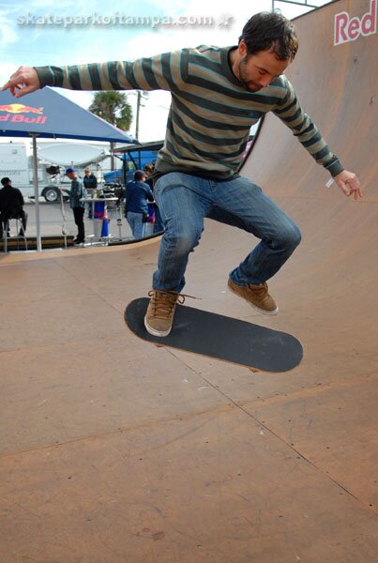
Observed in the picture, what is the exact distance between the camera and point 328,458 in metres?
2.56

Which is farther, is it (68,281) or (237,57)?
(68,281)

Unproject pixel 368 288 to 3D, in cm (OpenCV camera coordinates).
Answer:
(173, 7, 518)

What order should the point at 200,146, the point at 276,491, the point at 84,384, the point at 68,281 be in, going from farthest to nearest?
the point at 68,281 > the point at 84,384 > the point at 200,146 > the point at 276,491

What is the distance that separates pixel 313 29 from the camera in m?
9.16

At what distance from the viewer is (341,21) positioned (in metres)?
8.38

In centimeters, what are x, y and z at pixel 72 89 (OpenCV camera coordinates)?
(-57, -94, 262)

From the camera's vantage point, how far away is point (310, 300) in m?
5.26

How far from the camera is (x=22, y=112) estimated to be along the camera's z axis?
8.23 metres

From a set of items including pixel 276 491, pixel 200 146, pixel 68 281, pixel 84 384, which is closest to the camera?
pixel 276 491

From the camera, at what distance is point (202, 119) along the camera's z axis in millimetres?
2680

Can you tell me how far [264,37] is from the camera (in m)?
2.40

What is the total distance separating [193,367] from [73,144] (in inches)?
1155

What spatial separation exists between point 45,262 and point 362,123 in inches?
197

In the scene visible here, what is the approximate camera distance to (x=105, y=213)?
40.0 feet

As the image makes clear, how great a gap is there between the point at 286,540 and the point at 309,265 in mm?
4473

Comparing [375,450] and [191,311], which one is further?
[191,311]

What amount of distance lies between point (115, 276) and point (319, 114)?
4.37m

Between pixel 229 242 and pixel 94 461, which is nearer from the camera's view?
pixel 94 461

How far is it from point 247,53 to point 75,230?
48.7 feet

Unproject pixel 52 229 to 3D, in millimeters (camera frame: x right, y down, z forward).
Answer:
(-4404, -1686, 17344)

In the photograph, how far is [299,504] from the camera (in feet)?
7.25

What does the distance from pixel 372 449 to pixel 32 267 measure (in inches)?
236
